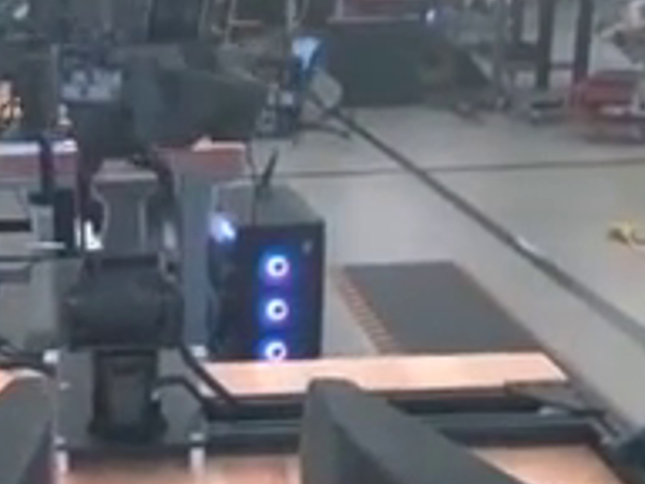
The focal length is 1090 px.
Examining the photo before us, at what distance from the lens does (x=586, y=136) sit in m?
5.78

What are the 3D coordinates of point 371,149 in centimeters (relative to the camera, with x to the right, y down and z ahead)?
(20.3, -45.0, 553.6)

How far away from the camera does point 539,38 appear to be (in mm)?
5531

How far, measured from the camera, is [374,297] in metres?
3.78

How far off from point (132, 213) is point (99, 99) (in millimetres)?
125

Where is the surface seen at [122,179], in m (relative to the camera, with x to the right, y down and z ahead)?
(-0.142, -0.044, 0.762)

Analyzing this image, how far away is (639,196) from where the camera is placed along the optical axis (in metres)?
5.26

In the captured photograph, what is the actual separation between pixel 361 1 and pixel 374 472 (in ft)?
17.81

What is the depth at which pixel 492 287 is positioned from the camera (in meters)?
4.19

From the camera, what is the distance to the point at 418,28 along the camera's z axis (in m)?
5.49

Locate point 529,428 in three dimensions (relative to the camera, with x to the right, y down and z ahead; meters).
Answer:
(0.158, 0.150, 0.927)

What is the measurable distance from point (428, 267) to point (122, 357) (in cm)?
327.7

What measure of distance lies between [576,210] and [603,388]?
5.972 feet

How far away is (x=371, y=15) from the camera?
5.41 meters

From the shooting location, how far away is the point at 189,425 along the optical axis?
0.88 metres

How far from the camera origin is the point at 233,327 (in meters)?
3.11
